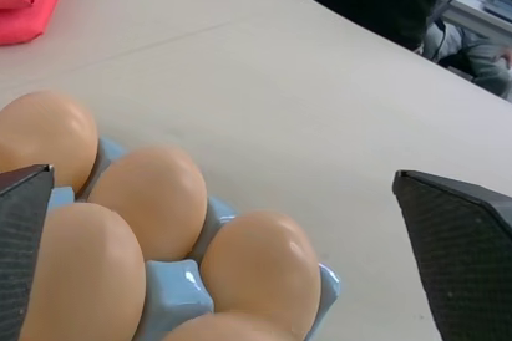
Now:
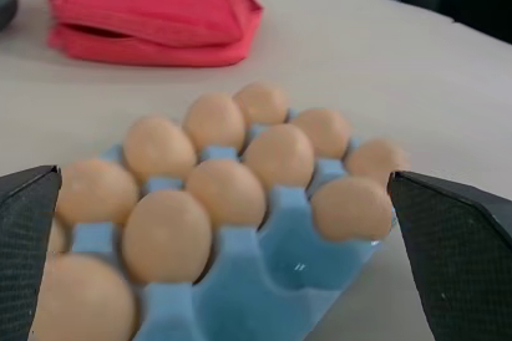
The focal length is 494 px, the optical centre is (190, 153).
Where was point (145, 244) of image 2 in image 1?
out of view
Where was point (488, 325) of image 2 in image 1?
on the gripper
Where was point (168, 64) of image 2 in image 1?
out of view
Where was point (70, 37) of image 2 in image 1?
out of view
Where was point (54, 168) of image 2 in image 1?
on the gripper
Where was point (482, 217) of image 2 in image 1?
on the gripper
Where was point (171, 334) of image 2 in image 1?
out of view
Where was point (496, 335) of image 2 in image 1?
on the gripper
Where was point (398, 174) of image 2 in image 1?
on the gripper
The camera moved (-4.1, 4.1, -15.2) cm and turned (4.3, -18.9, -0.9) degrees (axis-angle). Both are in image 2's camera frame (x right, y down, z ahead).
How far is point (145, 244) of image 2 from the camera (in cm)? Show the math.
Match in image 1: out of view, so can't triangulate
Depth ≈ 21.4 cm
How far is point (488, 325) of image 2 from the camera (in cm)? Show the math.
Match in image 1: it moves with the camera, so can't triangulate
Depth ≈ 7.0 cm
